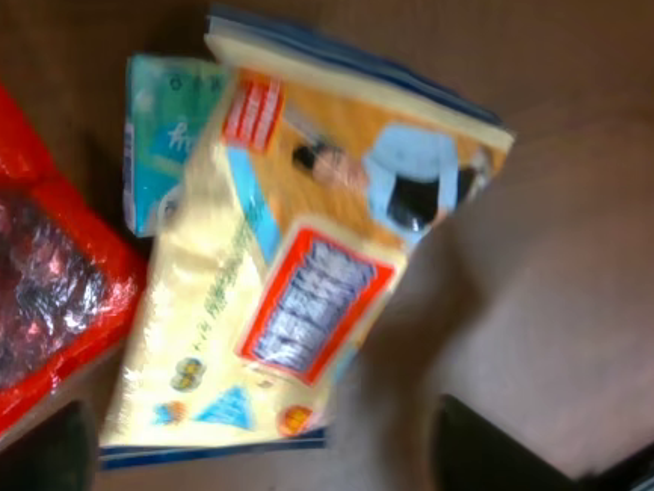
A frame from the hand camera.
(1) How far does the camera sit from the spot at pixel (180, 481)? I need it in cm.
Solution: 27.5 cm.
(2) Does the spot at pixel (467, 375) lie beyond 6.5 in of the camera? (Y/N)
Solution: Y.
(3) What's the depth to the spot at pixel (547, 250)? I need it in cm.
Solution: 37.3 cm.
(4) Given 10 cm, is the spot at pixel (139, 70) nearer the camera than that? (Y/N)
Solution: N.
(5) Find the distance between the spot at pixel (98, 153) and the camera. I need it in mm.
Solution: 215 mm.
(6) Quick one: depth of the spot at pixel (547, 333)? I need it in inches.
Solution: 15.6 in.
